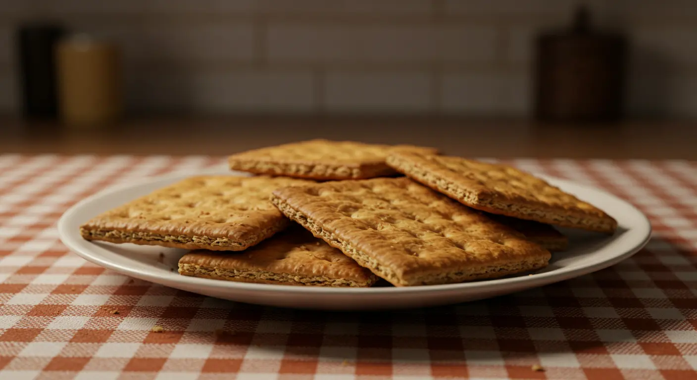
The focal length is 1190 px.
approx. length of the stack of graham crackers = 8.2 inches
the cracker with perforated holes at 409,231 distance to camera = 17.7 inches
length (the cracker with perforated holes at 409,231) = 4.2 inches
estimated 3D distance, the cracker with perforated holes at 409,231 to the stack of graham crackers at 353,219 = 0.9 inches
